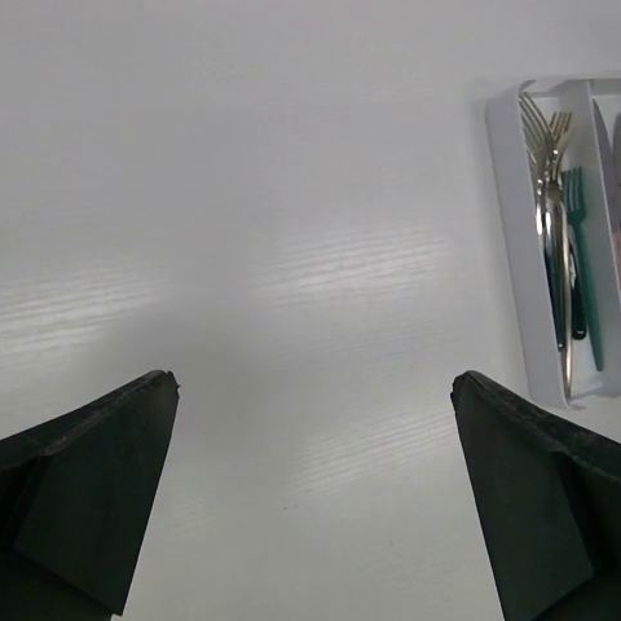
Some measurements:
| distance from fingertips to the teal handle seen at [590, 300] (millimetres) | 366 |
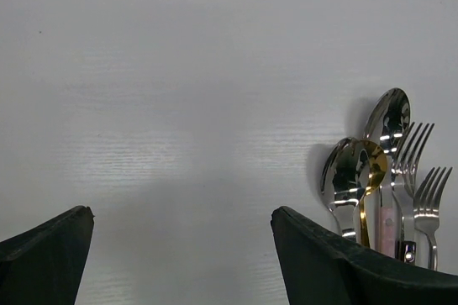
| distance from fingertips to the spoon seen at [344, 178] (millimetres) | 161 |
